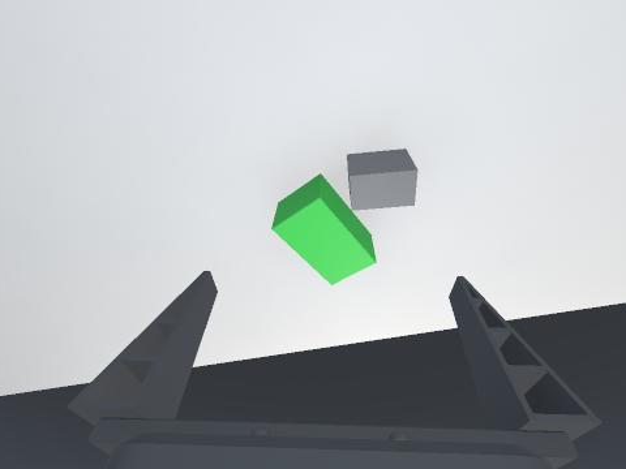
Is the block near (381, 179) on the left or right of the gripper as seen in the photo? Right.
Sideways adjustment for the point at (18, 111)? 15 centimeters left.
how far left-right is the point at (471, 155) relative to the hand 7 centimeters right.
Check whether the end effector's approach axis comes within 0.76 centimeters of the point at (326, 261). No.
